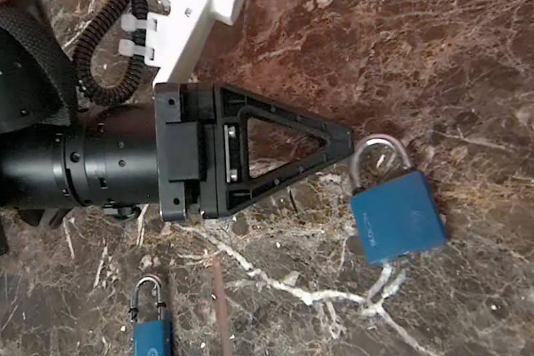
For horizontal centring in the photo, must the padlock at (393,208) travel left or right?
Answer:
left
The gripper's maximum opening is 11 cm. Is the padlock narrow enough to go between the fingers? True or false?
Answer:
true
